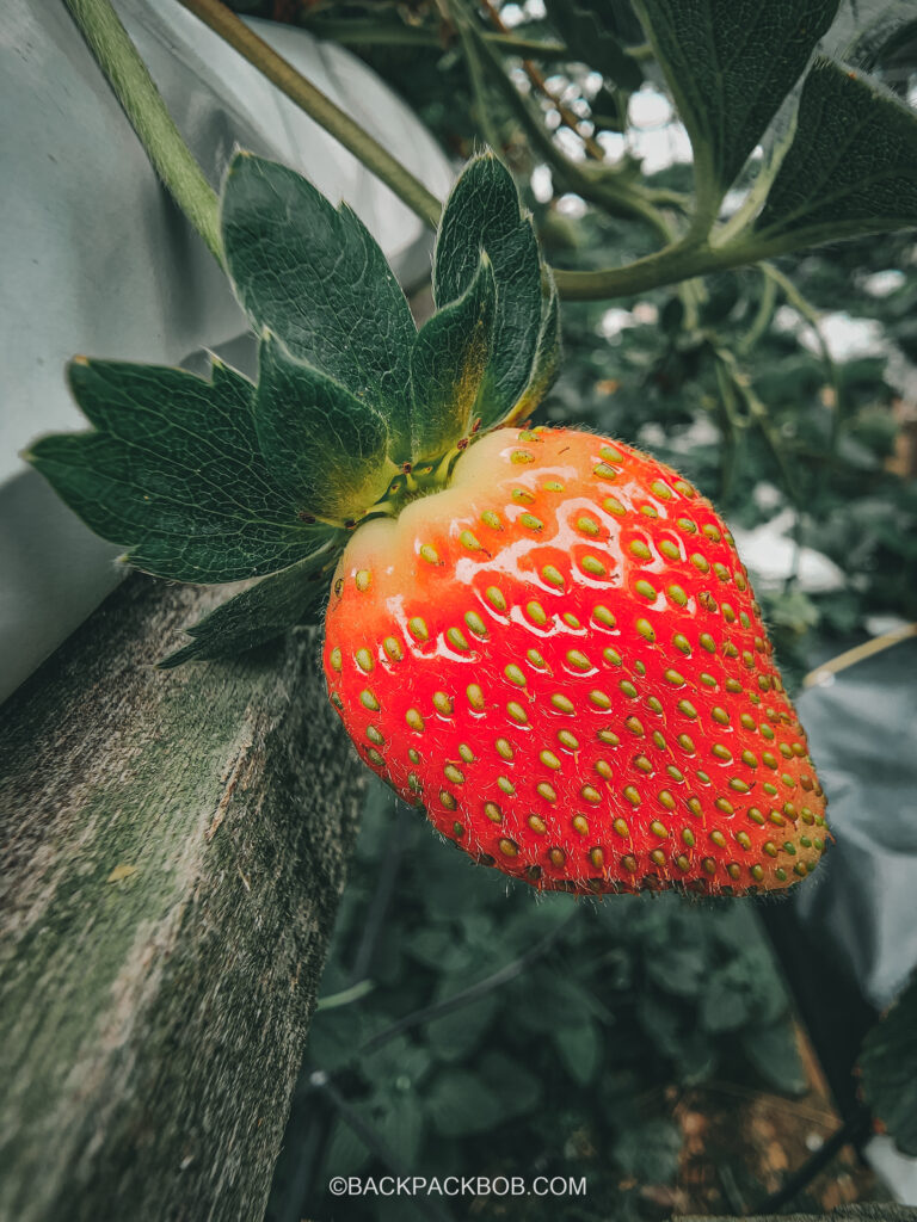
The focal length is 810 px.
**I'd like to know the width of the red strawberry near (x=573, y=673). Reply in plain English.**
The true width of the red strawberry near (x=573, y=673) is 3.6 centimetres.

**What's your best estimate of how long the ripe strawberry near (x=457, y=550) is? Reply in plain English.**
A ruler laid along the ripe strawberry near (x=457, y=550) would read about 5.7 centimetres.

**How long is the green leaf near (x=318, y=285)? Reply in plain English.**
In the real world, the longest dimension of the green leaf near (x=318, y=285) is about 2.0 centimetres.

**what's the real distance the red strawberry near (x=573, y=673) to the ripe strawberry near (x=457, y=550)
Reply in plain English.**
The Euclidean distance from the red strawberry near (x=573, y=673) to the ripe strawberry near (x=457, y=550) measures 1.1 centimetres.

